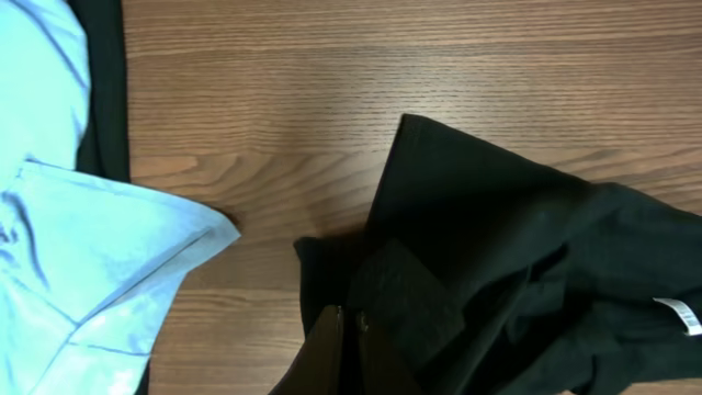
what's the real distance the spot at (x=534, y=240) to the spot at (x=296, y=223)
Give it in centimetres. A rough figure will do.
about 21 cm
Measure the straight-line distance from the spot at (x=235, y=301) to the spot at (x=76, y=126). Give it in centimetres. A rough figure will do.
about 20 cm
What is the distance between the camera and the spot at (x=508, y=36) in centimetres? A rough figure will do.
about 30 cm
